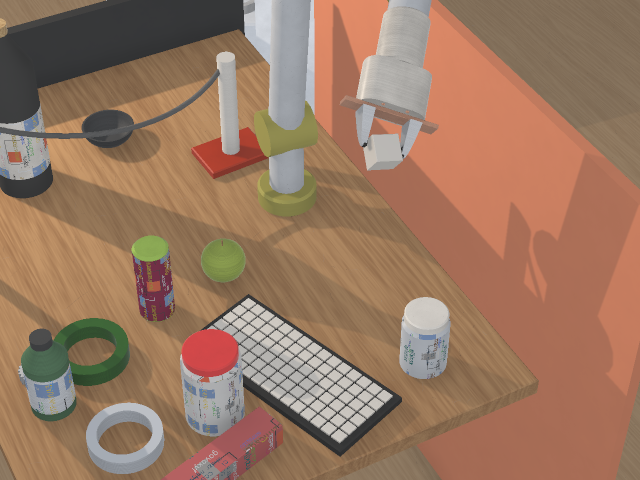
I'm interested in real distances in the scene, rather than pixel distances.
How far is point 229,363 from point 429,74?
460mm

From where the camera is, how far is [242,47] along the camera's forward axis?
2531mm

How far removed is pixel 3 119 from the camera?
83.05 inches

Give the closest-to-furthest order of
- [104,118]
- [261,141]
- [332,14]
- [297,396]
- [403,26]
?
[403,26] → [297,396] → [261,141] → [104,118] → [332,14]

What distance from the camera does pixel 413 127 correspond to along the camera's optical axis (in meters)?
1.756

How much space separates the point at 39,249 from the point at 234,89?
402 mm

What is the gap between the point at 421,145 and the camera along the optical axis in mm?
2427

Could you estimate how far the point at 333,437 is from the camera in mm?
1840

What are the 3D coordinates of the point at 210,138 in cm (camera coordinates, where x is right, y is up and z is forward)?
(-18.8, 17.5, 233.5)

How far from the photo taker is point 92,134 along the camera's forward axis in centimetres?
210.6

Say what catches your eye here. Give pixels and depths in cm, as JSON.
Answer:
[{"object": "bowl", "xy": [108, 122], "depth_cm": 234.8}, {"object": "can", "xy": [153, 278], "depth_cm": 195.1}]

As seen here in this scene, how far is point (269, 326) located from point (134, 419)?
0.809 feet

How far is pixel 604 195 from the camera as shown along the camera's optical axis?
1.943 meters

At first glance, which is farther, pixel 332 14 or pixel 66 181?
pixel 332 14

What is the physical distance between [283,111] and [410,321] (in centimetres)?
40.0

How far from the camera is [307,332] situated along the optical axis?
2004mm

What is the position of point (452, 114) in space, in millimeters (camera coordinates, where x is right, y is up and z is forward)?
(223, 211, 2282)

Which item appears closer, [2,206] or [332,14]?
[2,206]
